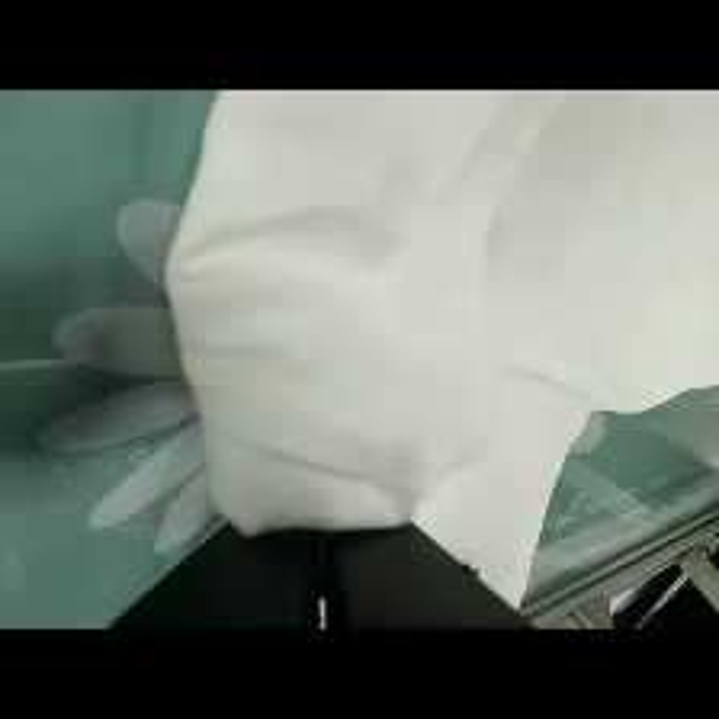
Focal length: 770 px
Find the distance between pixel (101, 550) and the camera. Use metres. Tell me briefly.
Maybe 0.169 metres.

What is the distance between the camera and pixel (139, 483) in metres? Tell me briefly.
I'd estimate 0.162 metres.

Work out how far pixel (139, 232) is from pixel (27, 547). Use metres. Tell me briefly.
That's roughly 0.072 metres.

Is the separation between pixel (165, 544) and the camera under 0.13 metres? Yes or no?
No.

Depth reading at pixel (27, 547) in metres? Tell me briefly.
Close to 0.155 metres.

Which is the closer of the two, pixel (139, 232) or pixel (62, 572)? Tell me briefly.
Pixel (139, 232) is closer to the camera.

